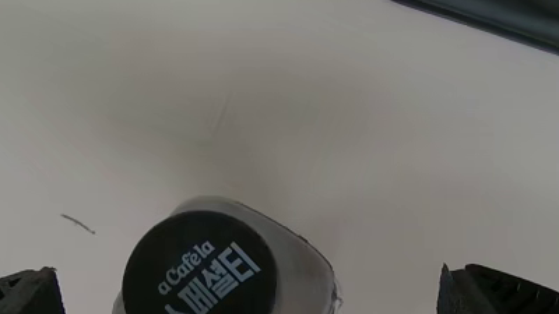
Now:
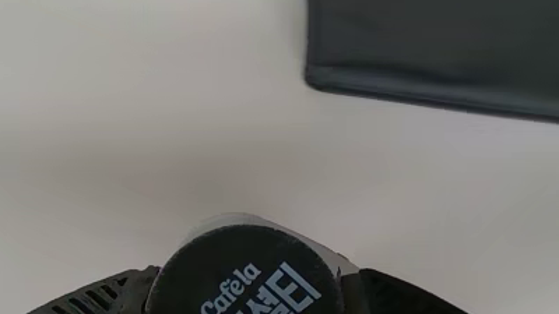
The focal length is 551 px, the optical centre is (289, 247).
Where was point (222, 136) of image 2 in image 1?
[274, 36]
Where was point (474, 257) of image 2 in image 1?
[536, 222]
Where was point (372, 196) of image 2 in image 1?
[434, 134]
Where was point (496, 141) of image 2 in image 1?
out of view
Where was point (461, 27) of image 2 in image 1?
out of view
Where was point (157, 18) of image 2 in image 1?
out of view
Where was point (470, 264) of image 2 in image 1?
[530, 229]
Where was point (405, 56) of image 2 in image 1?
out of view
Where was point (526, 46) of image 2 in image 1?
out of view
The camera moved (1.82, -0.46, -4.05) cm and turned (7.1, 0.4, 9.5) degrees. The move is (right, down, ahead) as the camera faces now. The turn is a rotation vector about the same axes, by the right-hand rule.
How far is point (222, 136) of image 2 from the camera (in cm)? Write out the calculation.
In image 1: (274, 36)
Lens distortion: small
Corrected for the turn = (274, 36) rotated by (-7.1, -0.4, -9.5) degrees = (243, 116)
Disparity in x = 243 - 222 = 21 px
Pixels from centre = 243 - 289 = -46 px
Depth = (focal length * move right - pixels from centre * move ahead) / disparity = (551 * 1.82 - (-46) * (-4.05)) / 21 = (1002.82 - 186.3) / 21 = 816.52 / 21 = 38.9 cm
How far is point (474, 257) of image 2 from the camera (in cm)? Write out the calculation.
In image 1: (536, 222)
Lens distortion: small
Corrected for the turn = (536, 222) rotated by (-7.1, -0.4, -9.5) degrees = (529, 250)
Disparity in x = 529 - 474 = 55 px
Pixels from centre = 529 - 289 = 240 px
Depth = (focal length * move right - pixels from centre * move ahead) / disparity = (551 * 1.82 - 240 * (-4.05)) / 55 = (1002.82 - (-972)) / 55 = 1974.82 / 55 = 35.9 cm
